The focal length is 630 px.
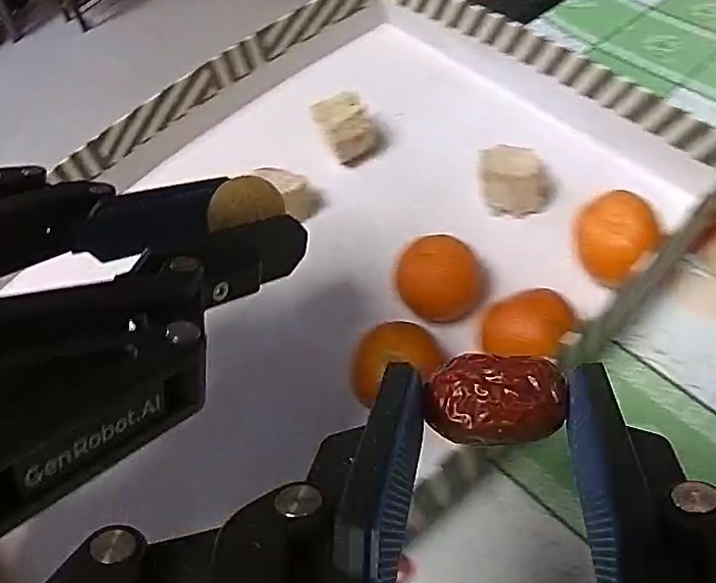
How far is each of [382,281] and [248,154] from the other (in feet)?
0.352

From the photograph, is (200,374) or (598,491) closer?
(598,491)

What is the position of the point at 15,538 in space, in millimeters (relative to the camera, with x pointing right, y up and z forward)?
(-142, -101, 213)

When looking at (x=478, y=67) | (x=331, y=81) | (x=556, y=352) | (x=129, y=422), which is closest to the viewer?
(x=129, y=422)

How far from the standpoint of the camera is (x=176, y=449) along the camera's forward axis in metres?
0.218

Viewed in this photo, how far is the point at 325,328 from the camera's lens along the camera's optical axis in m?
0.232

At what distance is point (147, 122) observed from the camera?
287 millimetres

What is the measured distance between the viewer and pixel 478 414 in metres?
0.116

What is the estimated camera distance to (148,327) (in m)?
0.122

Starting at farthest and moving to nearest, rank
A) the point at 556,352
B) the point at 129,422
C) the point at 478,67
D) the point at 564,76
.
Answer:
the point at 478,67
the point at 564,76
the point at 556,352
the point at 129,422

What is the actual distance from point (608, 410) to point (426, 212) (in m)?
0.163

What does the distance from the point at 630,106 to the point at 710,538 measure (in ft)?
0.663

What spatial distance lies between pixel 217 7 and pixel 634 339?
253.3 centimetres

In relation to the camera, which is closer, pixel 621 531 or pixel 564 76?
pixel 621 531

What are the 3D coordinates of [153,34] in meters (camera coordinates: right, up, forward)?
(-0.894, 1.021, 2.362)

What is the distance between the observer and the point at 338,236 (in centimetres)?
25.6

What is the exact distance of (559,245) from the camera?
22.7cm

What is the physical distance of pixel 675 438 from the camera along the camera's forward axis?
0.176 m

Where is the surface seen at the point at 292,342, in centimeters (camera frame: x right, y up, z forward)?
(-2.4, -1.9, 23.2)

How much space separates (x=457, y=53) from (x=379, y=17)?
0.063m

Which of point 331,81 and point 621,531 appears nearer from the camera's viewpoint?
point 621,531

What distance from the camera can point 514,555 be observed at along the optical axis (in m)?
0.170

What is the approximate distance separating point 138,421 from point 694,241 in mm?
192
